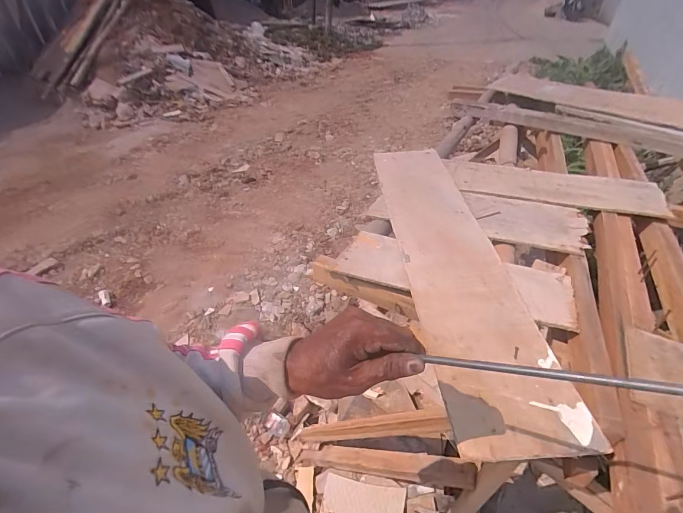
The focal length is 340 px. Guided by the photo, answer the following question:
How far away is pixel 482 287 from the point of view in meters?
0.663

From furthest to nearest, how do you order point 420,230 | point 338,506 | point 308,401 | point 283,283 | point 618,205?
point 283,283, point 308,401, point 338,506, point 618,205, point 420,230

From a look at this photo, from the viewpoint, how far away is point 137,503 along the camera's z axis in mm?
172

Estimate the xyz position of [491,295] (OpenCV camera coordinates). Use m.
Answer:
(0.289, 0.075, 0.647)

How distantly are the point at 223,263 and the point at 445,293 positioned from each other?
1844mm

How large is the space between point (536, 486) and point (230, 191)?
2.640 metres

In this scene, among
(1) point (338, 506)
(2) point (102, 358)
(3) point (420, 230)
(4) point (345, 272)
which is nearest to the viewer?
(2) point (102, 358)

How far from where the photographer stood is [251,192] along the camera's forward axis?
9.019 ft

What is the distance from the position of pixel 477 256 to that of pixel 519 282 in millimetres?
99

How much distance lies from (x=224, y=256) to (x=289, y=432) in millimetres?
1280

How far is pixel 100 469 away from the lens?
0.552 feet

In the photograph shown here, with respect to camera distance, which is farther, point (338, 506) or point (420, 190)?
point (338, 506)

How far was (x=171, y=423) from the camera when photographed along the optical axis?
0.232 metres

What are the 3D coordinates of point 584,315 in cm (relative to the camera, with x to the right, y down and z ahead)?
(45.1, 11.0, 62.3)

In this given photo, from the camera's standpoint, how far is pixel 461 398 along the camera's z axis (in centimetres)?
49.0

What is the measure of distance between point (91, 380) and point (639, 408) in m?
0.668

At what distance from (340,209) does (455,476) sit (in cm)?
196.6

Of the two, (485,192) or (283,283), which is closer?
(485,192)

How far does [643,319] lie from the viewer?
1.997ft

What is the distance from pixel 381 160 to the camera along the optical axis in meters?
1.072

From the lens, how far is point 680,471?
430 mm

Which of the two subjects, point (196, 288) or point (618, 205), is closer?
point (618, 205)

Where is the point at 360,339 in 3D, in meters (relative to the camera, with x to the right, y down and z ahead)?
(0.017, 0.073, 0.296)
